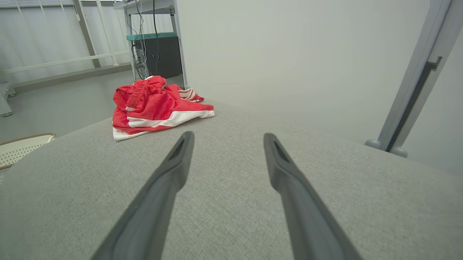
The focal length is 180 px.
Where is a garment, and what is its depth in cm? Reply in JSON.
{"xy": [153, 109], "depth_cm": 37.1}
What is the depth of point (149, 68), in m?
1.893
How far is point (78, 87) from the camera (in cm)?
207.8
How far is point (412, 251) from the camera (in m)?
0.155
